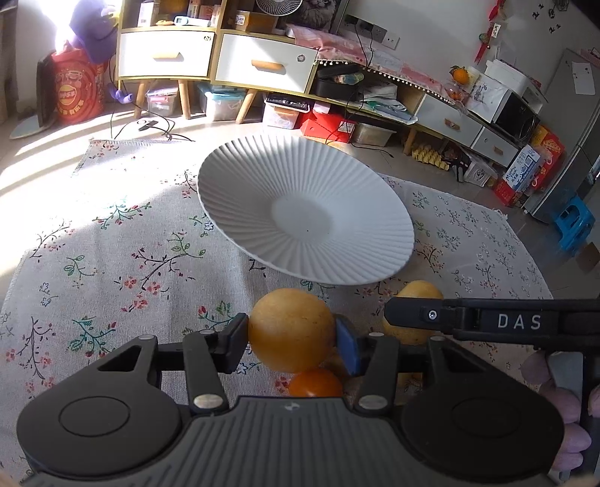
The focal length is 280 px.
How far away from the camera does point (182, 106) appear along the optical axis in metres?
0.93

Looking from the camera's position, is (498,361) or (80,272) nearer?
(80,272)

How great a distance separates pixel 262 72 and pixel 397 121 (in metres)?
0.63

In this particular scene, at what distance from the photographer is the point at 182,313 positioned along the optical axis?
0.571 ft

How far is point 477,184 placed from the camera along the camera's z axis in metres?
1.41

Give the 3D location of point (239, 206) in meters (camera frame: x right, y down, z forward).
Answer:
(-0.044, -0.042, 0.230)

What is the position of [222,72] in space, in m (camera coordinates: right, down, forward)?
(-0.246, -0.664, 0.828)

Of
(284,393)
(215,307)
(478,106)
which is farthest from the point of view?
(478,106)

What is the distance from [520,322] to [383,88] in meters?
1.24

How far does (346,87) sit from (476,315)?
43.00 inches

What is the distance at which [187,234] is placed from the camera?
218 mm

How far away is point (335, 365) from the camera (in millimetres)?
165

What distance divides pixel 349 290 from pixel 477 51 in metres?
1.71

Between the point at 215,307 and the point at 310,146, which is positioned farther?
the point at 310,146

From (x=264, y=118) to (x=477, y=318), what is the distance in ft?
3.79

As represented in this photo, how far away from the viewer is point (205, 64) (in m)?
0.79

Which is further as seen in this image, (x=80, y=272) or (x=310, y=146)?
(x=310, y=146)

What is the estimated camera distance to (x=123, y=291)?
0.17 metres

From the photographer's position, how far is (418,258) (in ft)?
0.90

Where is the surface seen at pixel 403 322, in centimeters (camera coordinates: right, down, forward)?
(5.6, 3.3, 12.8)

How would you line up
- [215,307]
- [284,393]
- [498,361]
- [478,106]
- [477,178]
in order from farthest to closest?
[477,178] → [478,106] → [498,361] → [215,307] → [284,393]

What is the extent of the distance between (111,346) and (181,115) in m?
1.10

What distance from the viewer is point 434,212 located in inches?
14.37
